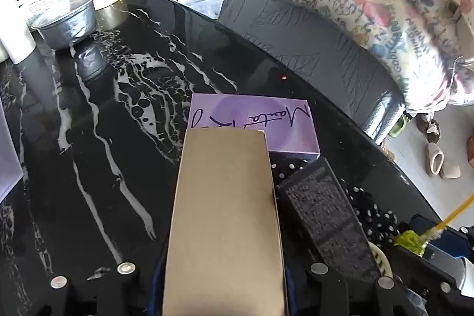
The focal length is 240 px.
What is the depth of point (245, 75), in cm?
20.5
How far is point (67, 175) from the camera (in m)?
0.153
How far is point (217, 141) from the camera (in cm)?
12.5
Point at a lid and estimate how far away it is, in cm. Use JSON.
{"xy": [60, 12], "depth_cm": 22.9}
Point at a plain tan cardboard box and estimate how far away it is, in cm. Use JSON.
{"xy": [224, 281], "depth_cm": 7.6}
